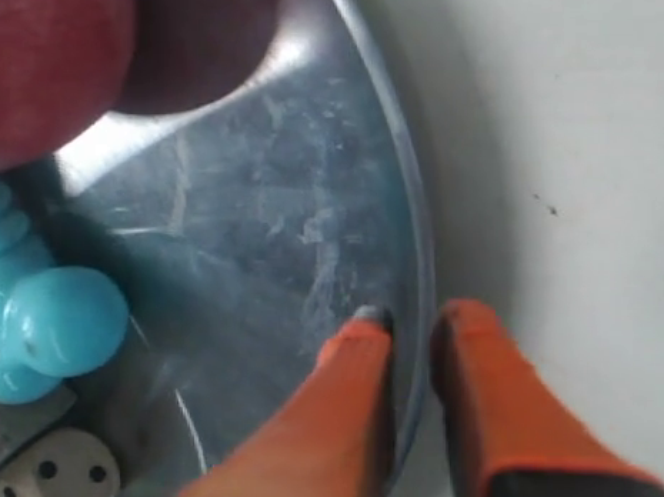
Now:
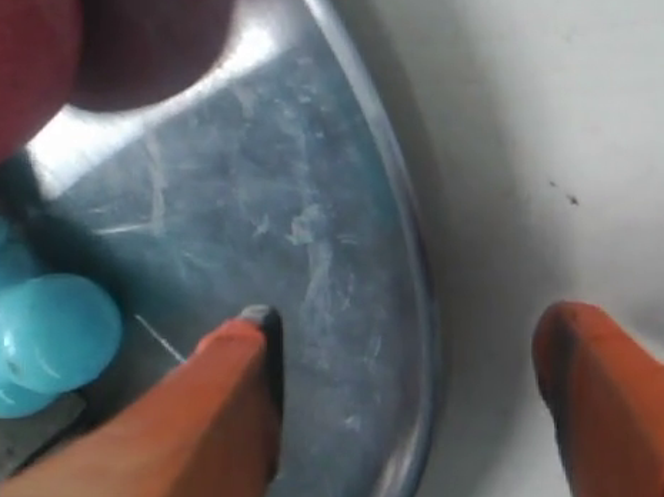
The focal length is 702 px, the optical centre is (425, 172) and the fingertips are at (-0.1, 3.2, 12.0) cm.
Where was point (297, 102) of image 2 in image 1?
[322, 116]
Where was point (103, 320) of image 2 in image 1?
[114, 311]
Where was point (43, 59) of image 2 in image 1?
[105, 67]
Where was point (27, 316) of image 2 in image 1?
[47, 302]
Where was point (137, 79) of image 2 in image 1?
[177, 89]
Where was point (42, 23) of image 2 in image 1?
[110, 33]
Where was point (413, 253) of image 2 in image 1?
[421, 256]
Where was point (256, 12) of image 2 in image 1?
[294, 33]
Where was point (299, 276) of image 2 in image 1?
[305, 273]
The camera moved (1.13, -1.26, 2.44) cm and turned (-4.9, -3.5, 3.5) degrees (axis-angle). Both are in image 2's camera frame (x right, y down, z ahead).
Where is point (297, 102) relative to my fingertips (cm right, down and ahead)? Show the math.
Same point in image 1: (322, 116)
Lens distortion: small
With the camera's turn undone = (322, 116) rotated by (4.9, 3.5, -3.5) degrees = (360, 61)
Parallax in x = 360 − 297 = 63 px
Pixels from centre = 360 − 425 = -65 px
Depth = (focal length × move right − pixels from centre × move ahead) / parallax = (702 × 1.13 − (-65) × 2.44) / 63 = (793.26 − (-158.6)) / 63 = 951.86 / 63 = 15.1 cm
Right of the camera = (x − centre x) × depth / focal length = (297 − 425) × 15.1 / 702 = -2.8 cm
Down from the camera = (y − centre y) × depth / focal length = (102 − 172) × 15.1 / 702 = -1.5 cm
Offset = (right, down, depth) − fingertips = (-2.8, -1.5, 15.1) − (-0.1, 3.2, 12.0) = (-2.7, -4.7, 3.1) cm
Between the fingers? no
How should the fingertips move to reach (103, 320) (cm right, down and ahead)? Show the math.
Same point in image 1: (114, 311)
Lens distortion: small
With the camera's turn undone = (114, 311) rotated by (4.9, 3.5, -3.5) degrees = (175, 264)
Parallax in x = 175 − 103 = 72 px
Pixels from centre = 175 − 425 = -250 px
Depth = (focal length × move right − pixels from centre × move ahead) / parallax = (702 × 1.13 − (-250) × 2.44) / 72 = (793.26 − (-610)) / 72 = 1403.26 / 72 = 19.5 cm
Right of the camera = (x − centre x) × depth / focal length = (103 − 425) × 19.5 / 702 = -8.9 cm
Down from the camera = (y − centre y) × depth / focal length = (320 − 172) × 19.5 / 702 = 4.1 cm
Offset = (right, down, depth) − fingertips = (-8.9, 4.1, 19.5) − (-0.1, 3.2, 12.0) = (-8.8, 0.9, 7.5) cm
Between the fingers? no
